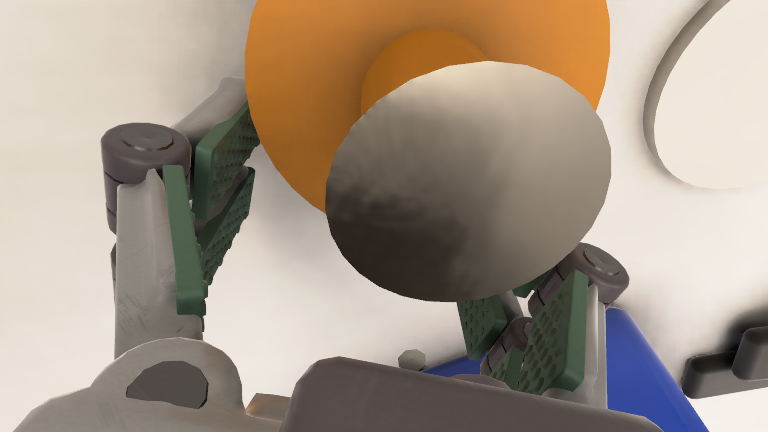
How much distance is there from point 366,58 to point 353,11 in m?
0.01

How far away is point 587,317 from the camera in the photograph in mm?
83

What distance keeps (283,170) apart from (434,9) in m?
0.05

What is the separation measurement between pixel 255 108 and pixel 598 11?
8.0cm

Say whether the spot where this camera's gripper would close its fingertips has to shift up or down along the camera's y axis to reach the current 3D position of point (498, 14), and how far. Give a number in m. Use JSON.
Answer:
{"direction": "up", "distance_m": 0.040}

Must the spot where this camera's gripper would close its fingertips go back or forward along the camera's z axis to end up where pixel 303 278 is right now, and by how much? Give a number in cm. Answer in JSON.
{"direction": "forward", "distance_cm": 7.4}

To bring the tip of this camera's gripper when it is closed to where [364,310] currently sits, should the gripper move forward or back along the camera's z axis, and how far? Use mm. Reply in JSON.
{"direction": "forward", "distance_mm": 90}

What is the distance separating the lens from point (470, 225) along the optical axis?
6.5cm

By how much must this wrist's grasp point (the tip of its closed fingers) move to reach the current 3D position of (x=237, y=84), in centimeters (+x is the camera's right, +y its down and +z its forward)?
(-3.6, -3.4, -2.0)

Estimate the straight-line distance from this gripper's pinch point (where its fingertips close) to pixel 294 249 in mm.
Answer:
75

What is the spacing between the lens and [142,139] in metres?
0.08

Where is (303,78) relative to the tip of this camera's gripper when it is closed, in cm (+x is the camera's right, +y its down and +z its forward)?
(-1.4, -2.8, -4.1)

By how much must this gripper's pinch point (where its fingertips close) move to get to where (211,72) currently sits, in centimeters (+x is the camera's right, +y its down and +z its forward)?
(-5.7, -4.8, 1.1)

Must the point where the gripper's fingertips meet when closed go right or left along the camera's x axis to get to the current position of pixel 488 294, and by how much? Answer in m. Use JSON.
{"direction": "right", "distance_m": 0.024}

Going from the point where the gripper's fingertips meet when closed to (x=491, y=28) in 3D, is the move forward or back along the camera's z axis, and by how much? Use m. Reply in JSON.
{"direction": "back", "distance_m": 0.046}

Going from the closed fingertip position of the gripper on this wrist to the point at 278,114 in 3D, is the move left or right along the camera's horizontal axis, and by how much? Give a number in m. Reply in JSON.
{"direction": "left", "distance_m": 0.021}

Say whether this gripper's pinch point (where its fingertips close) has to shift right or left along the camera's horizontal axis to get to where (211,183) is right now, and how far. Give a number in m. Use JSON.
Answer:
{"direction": "left", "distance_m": 0.035}

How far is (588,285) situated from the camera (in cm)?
9.6

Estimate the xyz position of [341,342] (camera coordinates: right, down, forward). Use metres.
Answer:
(-0.025, 0.075, 0.242)

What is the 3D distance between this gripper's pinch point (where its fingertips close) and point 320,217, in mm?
57
